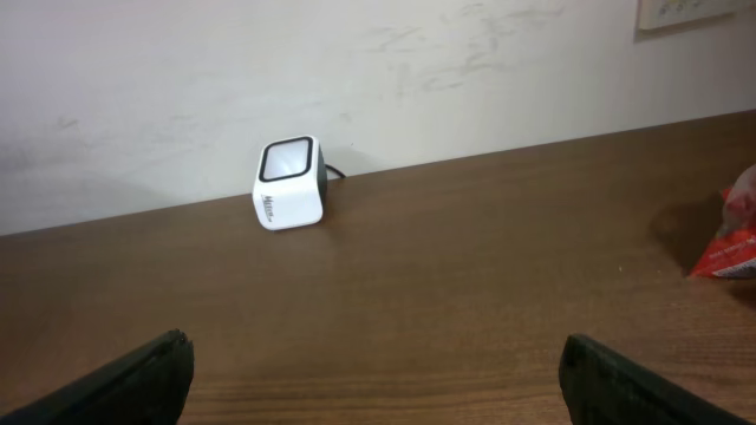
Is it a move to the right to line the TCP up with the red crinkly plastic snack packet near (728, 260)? yes
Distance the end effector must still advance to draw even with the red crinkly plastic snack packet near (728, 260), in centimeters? 18.2 cm
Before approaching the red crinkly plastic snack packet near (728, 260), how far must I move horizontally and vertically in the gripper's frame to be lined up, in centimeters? 27.2 cm right, then 8.5 cm down
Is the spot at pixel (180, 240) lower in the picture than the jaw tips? no
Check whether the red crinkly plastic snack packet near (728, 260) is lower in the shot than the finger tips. no
